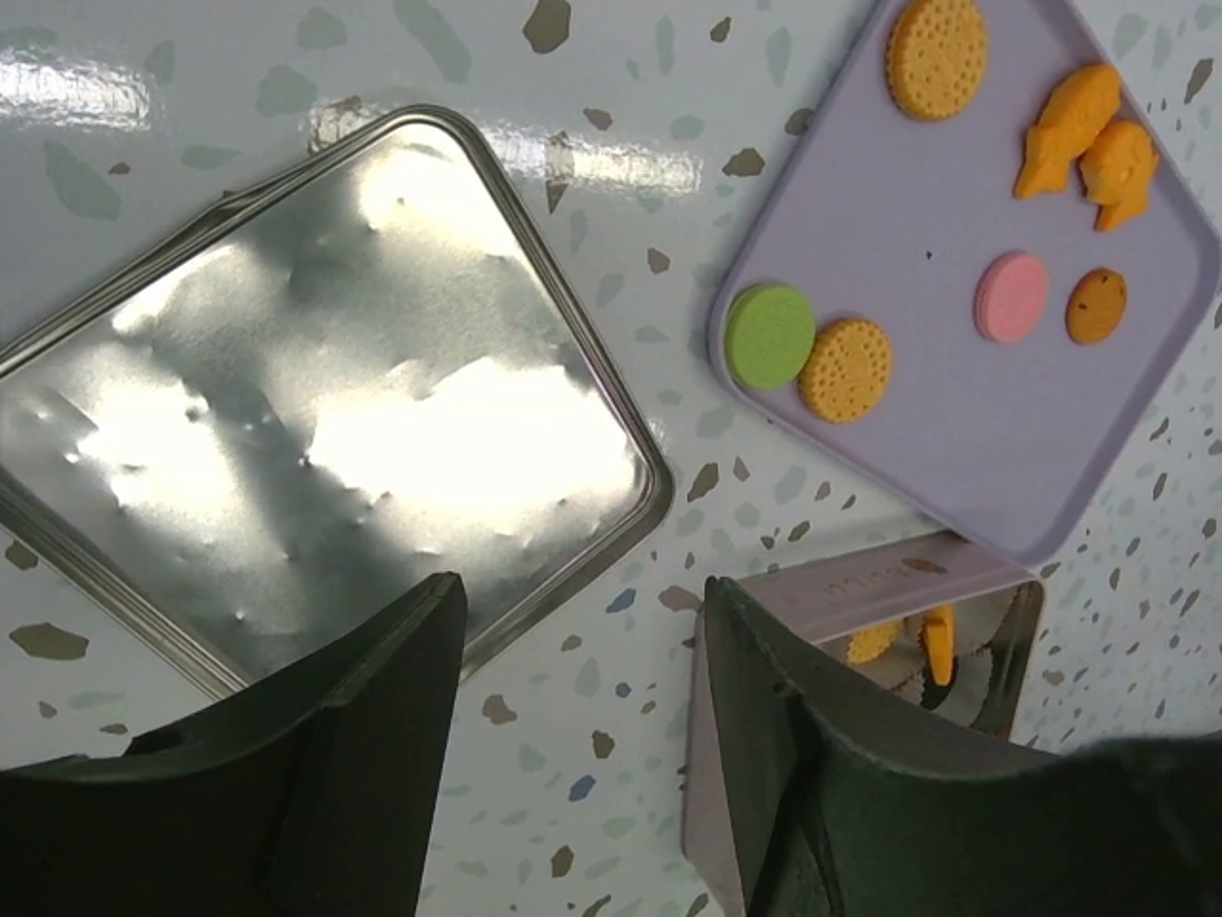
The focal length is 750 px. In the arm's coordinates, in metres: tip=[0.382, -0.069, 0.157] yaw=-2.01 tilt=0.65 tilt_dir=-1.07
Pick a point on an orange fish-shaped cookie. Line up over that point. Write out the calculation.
Orange fish-shaped cookie: at (1083, 104)
Going straight down, the gripper lands at: (434, 412)
Offset right in the image ≈ 0.297 m
Offset up in the image ≈ 0.118 m
Image right, in the arm's axes = (cos(yaw), sin(yaw)) = (cos(-2.01), sin(-2.01)) = (-0.425, -0.905)
Image up, in the arm's axes = (-sin(yaw), cos(yaw)) = (0.905, -0.425)
Move = offset right · image right + offset up · image up = 0.297 · (-0.425, -0.905) + 0.118 · (0.905, -0.425) = (-0.019, -0.319) m
Goal = tip + move = (0.382, -0.069) + (-0.019, -0.319) = (0.363, -0.388) m
Length of the move = √((-0.019)² + (-0.319)²) = 0.320 m
Lined up before moving (within 0.02 m)? 0.320 ≥ 0.02, so no
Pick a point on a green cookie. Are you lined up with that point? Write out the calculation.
Green cookie: at (770, 329)
Going straight down, the gripper lands at: (434, 412)
Offset right in the image ≈ 0.138 m
Offset up in the image ≈ 0.023 m
Image right, in the arm's axes = (cos(yaw), sin(yaw)) = (cos(-2.01), sin(-2.01)) = (-0.425, -0.905)
Image up, in the arm's axes = (-sin(yaw), cos(yaw)) = (0.905, -0.425)
Move = offset right · image right + offset up · image up = 0.138 · (-0.425, -0.905) + 0.023 · (0.905, -0.425) = (-0.038, -0.135) m
Goal = tip + move = (0.382, -0.069) + (-0.038, -0.135) = (0.344, -0.204) m
Length of the move = √((-0.038)² + (-0.135)²) = 0.140 m
Lined up (within 0.02 m)? 0.140 ≥ 0.02, so no
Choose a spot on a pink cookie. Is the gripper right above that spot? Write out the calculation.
Pink cookie: at (1012, 297)
Going straight down, the gripper lands at: (434, 412)
Offset right in the image ≈ 0.287 m
Offset up in the image ≈ 0.031 m
Image right, in the arm's axes = (cos(yaw), sin(yaw)) = (cos(-2.01), sin(-2.01)) = (-0.425, -0.905)
Image up, in the arm's axes = (-sin(yaw), cos(yaw)) = (0.905, -0.425)
Move = offset right · image right + offset up · image up = 0.287 · (-0.425, -0.905) + 0.031 · (0.905, -0.425) = (-0.094, -0.273) m
Goal = tip + move = (0.382, -0.069) + (-0.094, -0.273) = (0.288, -0.342) m
Length of the move = √((-0.094)² + (-0.273)²) = 0.289 m
Lined up (within 0.02 m)? 0.289 ≥ 0.02, so no
